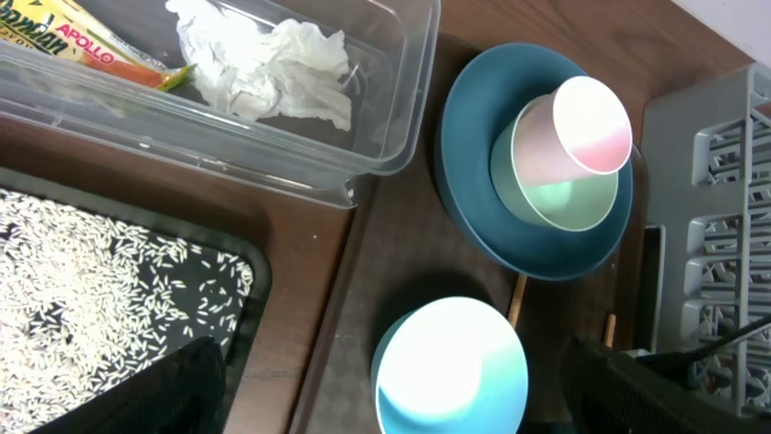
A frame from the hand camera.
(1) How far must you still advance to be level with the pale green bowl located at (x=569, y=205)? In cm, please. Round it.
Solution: 24 centimeters.
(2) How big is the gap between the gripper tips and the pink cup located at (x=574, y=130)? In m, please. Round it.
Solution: Around 0.27 meters, I'd say.
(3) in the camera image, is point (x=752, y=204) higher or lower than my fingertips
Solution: Point (x=752, y=204) is higher in the camera image.
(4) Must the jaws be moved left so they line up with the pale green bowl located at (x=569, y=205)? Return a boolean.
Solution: False
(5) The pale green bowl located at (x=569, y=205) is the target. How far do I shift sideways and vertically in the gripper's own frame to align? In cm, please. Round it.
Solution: The gripper should go 16 centimeters right and 7 centimeters down.
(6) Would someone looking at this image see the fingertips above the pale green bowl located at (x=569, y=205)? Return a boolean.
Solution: False.
